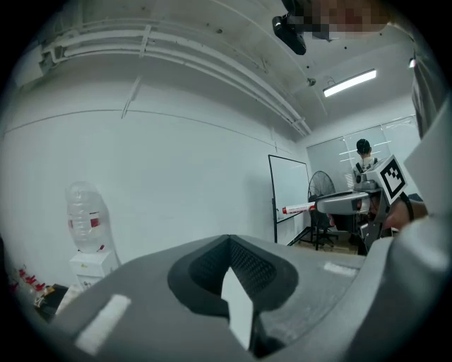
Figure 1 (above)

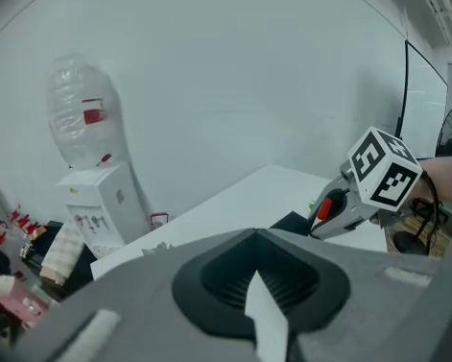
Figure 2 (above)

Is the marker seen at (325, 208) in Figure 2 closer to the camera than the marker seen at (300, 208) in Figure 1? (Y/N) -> N
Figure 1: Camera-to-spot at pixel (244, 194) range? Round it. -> 1.3 m
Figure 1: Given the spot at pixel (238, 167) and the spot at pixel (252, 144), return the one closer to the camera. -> the spot at pixel (238, 167)
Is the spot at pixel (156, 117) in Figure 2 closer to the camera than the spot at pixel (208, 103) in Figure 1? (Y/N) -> Y
